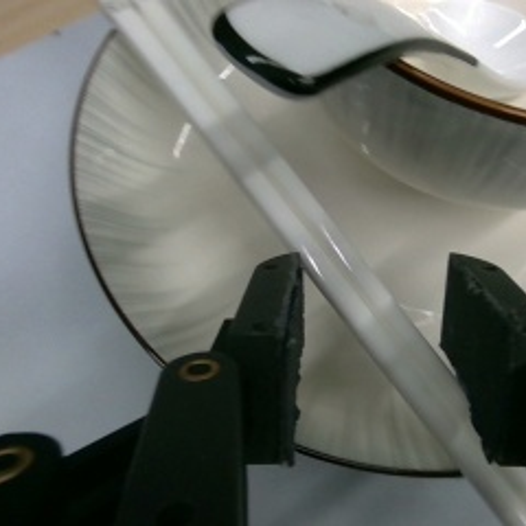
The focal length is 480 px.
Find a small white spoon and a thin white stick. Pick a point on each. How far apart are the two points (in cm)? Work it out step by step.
Small white spoon: at (303, 42), depth ≈ 5.9 cm
Thin white stick: at (347, 281), depth ≈ 9.8 cm
Offset in the image plane ≈ 3.2 cm
Depth offset = 9.8 - 5.9 = 3.9 cm
Total distance = √(offset in the image plane² + depth offset²) = √(3.2² + 3.9²) = 5.0 cm
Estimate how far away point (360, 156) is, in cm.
15.5
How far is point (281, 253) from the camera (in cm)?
13.8
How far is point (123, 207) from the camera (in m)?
0.126
